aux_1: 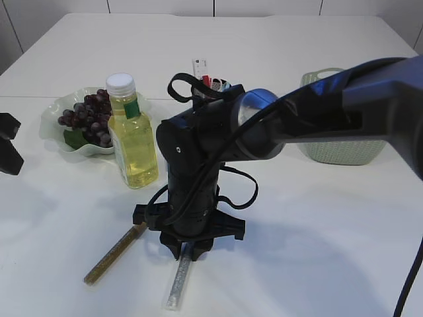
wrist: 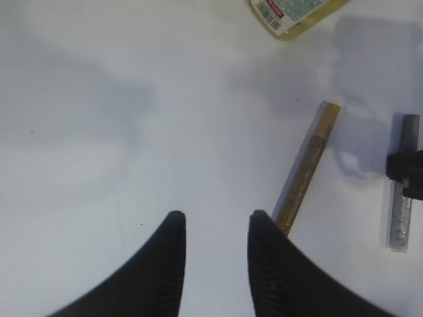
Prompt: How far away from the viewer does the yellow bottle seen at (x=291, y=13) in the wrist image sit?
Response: 237 mm

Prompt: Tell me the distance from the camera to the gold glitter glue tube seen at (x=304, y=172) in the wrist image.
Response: 286 mm

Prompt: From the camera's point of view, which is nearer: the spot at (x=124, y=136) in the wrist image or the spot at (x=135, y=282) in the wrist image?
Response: The spot at (x=135, y=282) in the wrist image

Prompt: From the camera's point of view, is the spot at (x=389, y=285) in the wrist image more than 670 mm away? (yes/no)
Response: No

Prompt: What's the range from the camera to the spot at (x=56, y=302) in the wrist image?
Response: 265 mm

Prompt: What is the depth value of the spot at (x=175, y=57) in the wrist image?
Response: 273 mm

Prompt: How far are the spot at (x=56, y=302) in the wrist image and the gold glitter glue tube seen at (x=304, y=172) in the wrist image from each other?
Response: 232 mm

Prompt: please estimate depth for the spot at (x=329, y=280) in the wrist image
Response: 75 mm

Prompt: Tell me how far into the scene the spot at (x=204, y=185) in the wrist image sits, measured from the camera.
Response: 282 mm

